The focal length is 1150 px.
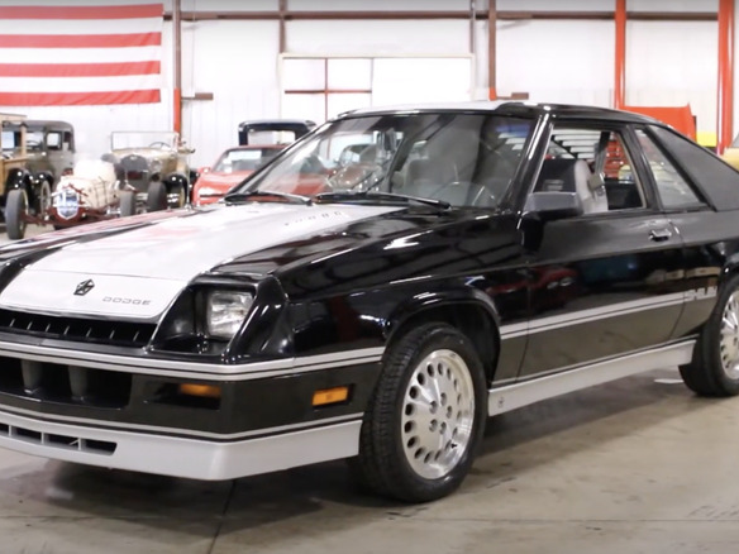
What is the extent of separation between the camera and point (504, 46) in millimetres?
22202

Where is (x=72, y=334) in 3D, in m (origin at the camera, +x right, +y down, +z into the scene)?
(-0.88, 0.17, 3.39)

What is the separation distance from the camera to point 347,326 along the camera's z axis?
3.37m

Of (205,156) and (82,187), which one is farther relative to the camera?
(205,156)

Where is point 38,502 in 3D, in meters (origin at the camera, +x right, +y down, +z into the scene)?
(-1.08, 0.74, 3.74)

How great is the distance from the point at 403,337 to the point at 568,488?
2.82 ft

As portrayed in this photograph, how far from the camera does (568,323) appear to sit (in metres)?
4.25

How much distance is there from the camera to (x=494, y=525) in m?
3.51

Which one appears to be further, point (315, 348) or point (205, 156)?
point (205, 156)

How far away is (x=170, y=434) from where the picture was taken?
3.24 m

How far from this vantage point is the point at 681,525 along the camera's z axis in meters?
3.54

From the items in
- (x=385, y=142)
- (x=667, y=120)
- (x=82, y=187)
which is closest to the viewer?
(x=385, y=142)

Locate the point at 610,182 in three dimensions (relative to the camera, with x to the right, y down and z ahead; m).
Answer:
(1.01, -0.40, 4.84)

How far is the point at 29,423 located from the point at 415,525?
121 centimetres

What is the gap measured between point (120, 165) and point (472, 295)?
14056 millimetres

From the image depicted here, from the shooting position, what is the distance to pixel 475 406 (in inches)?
153

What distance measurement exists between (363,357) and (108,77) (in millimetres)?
19795

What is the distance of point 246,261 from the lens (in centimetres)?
341

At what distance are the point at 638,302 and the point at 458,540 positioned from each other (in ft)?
5.39

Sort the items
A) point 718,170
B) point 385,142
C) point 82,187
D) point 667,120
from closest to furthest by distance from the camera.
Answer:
point 385,142
point 718,170
point 82,187
point 667,120

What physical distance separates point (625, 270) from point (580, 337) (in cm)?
39

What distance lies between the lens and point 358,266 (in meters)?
3.48
